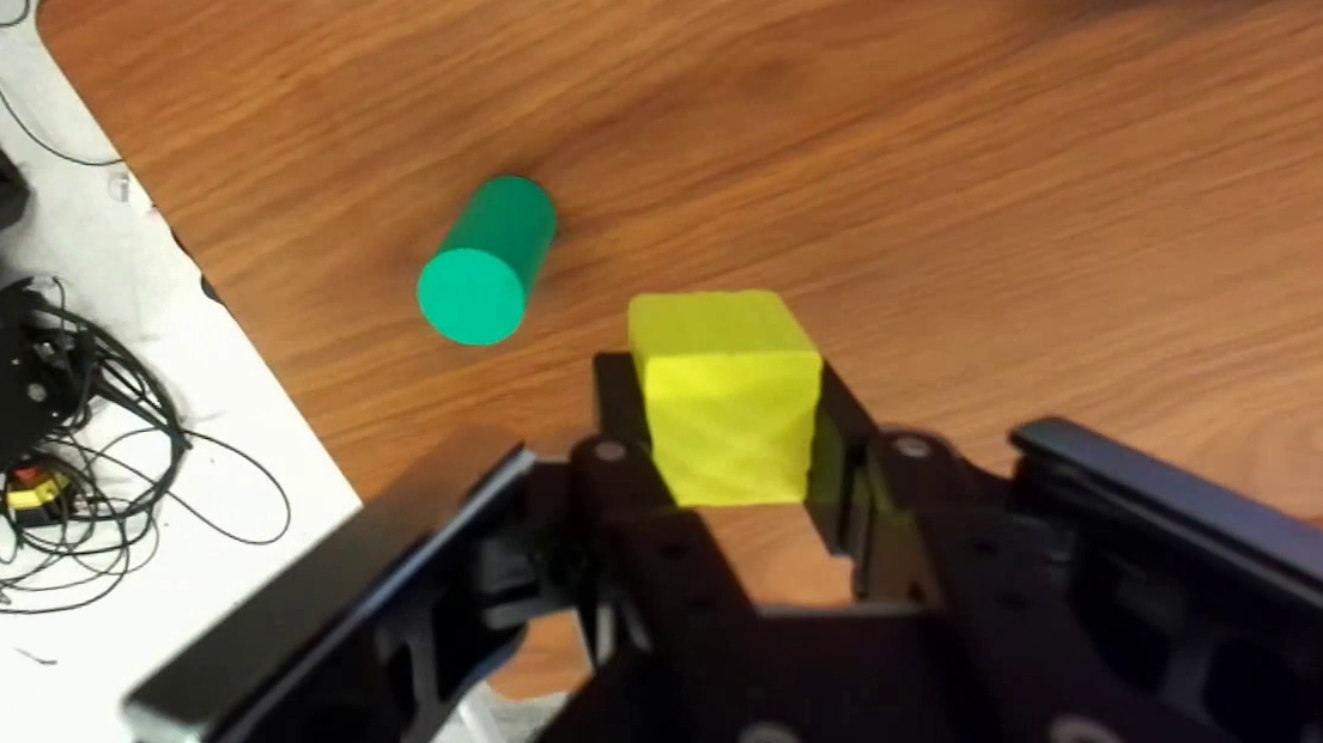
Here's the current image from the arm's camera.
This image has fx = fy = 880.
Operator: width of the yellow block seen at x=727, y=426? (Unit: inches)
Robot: about 1.2 in
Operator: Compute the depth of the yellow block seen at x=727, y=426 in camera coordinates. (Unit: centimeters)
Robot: about 15.0 cm
